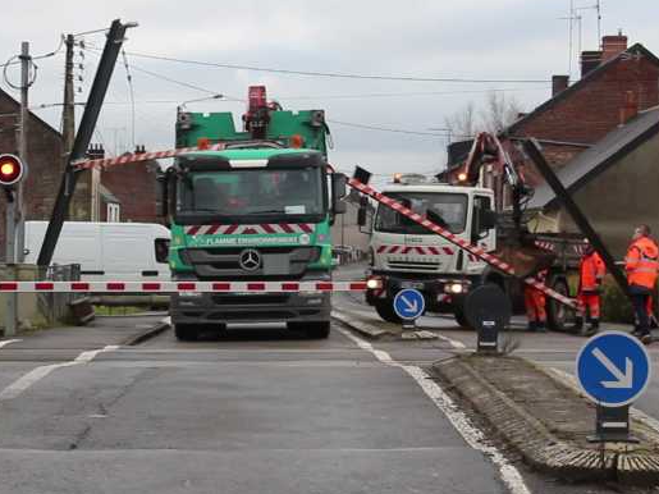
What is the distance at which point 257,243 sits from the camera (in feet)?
59.9

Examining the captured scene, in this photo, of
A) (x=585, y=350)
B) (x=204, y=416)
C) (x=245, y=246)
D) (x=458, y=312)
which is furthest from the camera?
(x=458, y=312)

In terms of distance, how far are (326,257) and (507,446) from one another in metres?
10.0

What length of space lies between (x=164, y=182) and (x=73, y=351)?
12.1 ft

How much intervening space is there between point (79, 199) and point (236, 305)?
4098 cm

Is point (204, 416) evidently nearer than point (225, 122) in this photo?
Yes

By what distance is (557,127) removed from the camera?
5351 centimetres

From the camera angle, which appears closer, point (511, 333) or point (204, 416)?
point (204, 416)

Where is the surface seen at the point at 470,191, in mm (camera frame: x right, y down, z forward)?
(2585, -1024, 23900)

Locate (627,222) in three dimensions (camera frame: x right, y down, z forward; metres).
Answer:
(10.30, -0.86, 45.24)

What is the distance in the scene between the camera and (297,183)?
18.5 meters

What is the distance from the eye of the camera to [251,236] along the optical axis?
18.3 m

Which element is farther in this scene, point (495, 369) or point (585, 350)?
point (495, 369)

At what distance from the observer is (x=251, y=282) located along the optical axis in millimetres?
18261

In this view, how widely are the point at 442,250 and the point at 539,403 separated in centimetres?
1380

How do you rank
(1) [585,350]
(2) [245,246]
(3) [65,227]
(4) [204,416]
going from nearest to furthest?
(1) [585,350], (4) [204,416], (2) [245,246], (3) [65,227]

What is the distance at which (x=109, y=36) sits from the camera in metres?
25.7

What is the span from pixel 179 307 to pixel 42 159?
43483 mm

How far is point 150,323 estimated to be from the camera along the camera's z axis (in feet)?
80.2

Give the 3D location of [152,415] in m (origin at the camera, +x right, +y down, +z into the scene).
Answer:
(-1.37, 1.30, 9.91)

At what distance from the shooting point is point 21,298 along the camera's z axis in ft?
64.6

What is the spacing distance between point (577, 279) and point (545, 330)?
1.17 m

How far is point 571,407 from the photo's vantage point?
372 inches
